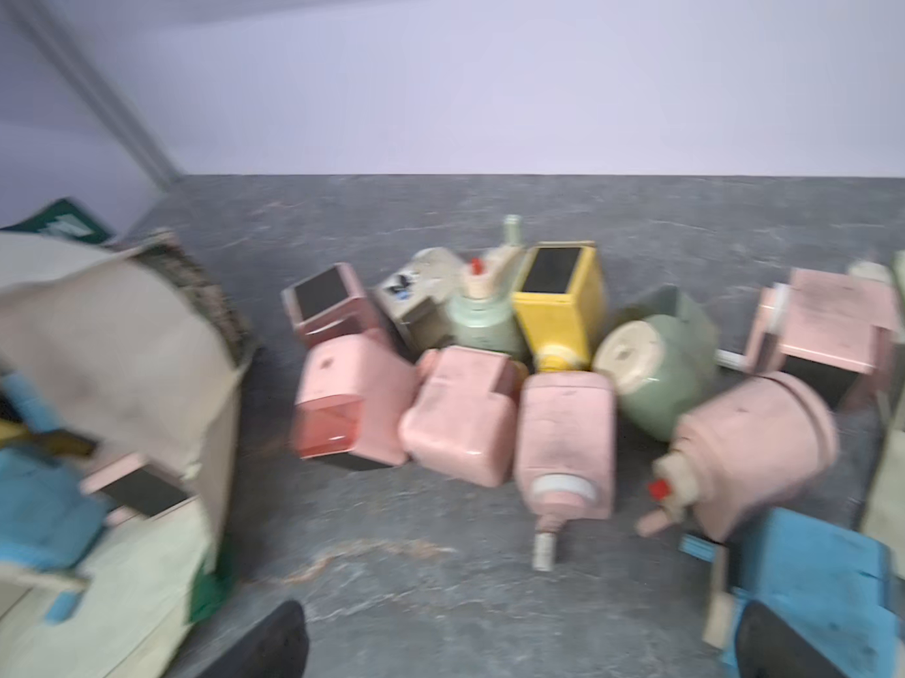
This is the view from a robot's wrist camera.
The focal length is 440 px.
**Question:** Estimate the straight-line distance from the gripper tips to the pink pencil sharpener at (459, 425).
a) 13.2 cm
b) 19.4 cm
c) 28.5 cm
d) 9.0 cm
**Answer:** b

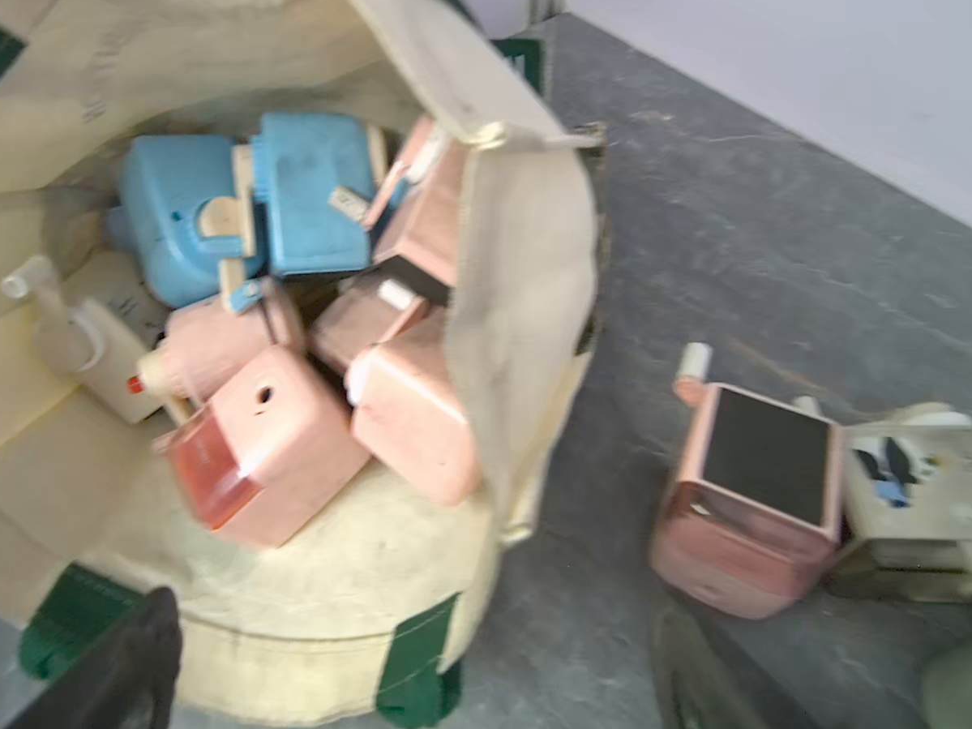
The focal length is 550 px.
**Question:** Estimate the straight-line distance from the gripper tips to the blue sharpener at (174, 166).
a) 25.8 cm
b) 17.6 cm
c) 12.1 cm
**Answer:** a

